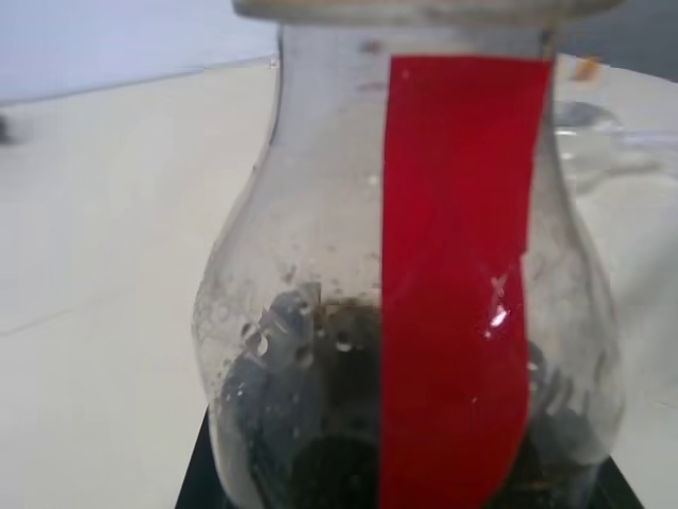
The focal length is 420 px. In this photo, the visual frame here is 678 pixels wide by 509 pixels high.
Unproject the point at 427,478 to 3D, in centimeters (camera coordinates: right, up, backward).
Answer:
(1.2, -2.9, -5.5)

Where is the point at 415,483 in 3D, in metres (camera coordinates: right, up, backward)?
(0.010, -0.030, -0.055)

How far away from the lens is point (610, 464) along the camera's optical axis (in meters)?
0.07

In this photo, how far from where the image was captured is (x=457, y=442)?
6.1 cm

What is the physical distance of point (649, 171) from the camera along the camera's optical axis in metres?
0.35

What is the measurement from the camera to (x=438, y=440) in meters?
0.06

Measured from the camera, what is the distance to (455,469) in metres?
0.06

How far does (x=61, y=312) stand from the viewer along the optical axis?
0.687 ft

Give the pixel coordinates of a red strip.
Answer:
(456, 266)

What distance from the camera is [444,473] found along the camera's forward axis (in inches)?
2.17

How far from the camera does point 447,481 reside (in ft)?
0.18
